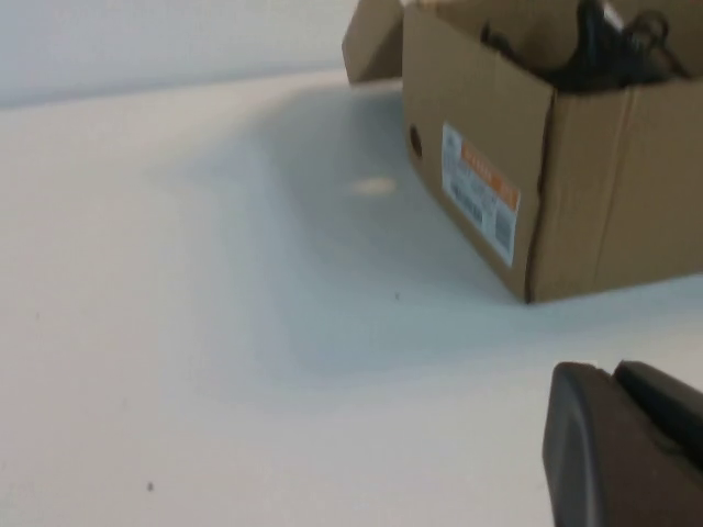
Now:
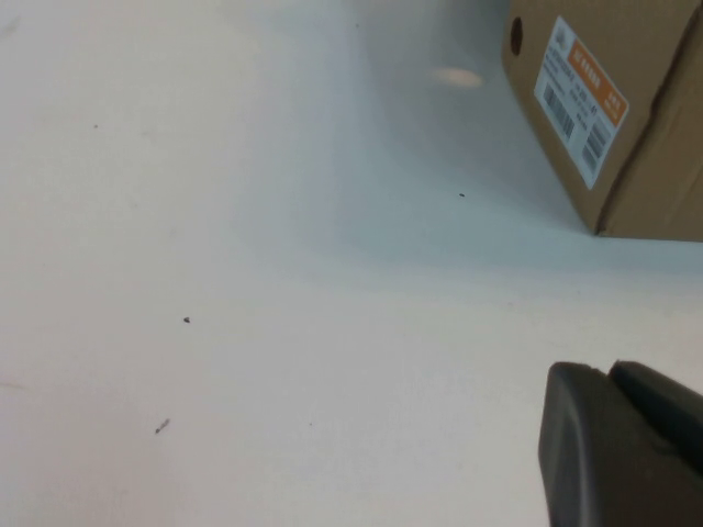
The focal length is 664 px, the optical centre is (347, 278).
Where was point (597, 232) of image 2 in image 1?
[527, 301]
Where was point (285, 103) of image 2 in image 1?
[222, 251]
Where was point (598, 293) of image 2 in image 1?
[541, 362]
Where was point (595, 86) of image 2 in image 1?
[489, 178]
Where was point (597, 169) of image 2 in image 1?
[510, 249]
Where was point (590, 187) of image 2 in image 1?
[509, 264]
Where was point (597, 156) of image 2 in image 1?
[507, 237]
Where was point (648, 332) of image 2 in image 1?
hidden
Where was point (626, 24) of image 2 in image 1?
[499, 124]
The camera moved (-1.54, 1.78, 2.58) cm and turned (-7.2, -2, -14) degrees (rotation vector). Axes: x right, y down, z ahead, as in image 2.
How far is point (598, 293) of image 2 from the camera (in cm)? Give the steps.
In image 1: (541, 362)
Lens distortion: small
With the camera's turn undone = (541, 362) rotated by (7.2, 2, 14) degrees = (548, 326)
Parallax in x = 548 - 598 = -50 px
Pixels from centre = 548 - 347 = 201 px
Depth = (focal length * move right - pixels from centre * move ahead) / parallax = (664 * (-1.54) - 201 * 2.58) / (-50) = (-1022.56 - 518.58) / (-50) = -1541.14 / (-50) = 30.8 cm
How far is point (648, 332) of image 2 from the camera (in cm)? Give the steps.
In image 1: hidden, so can't triangulate
Depth by eye ≈ 30.1 cm
